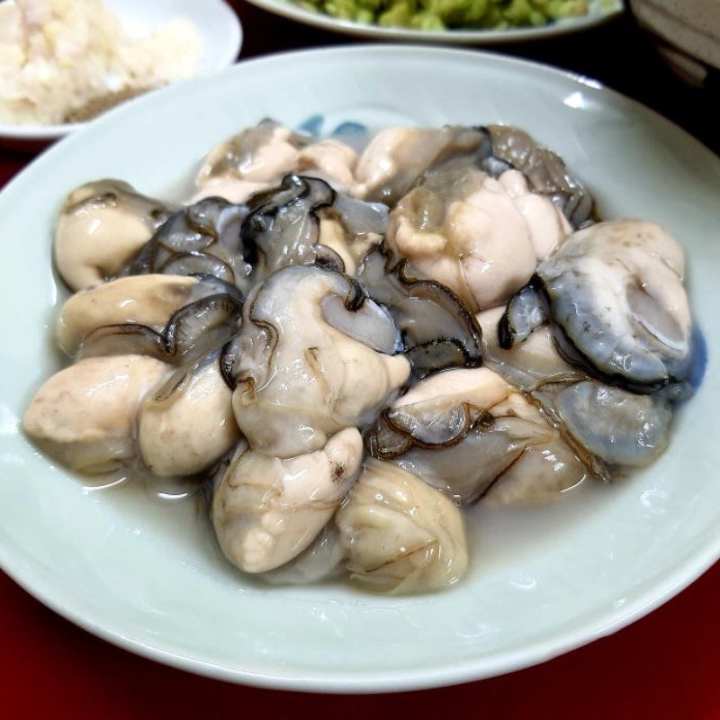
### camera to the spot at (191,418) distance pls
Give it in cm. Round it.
Approximately 30 cm.

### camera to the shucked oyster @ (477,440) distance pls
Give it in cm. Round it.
Approximately 31 cm.

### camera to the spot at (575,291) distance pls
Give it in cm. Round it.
Approximately 32 cm.

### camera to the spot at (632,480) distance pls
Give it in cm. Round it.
Approximately 31 cm.

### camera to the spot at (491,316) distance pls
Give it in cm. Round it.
Approximately 34 cm.

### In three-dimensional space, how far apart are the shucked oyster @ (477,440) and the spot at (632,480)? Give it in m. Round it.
Approximately 0.05 m.

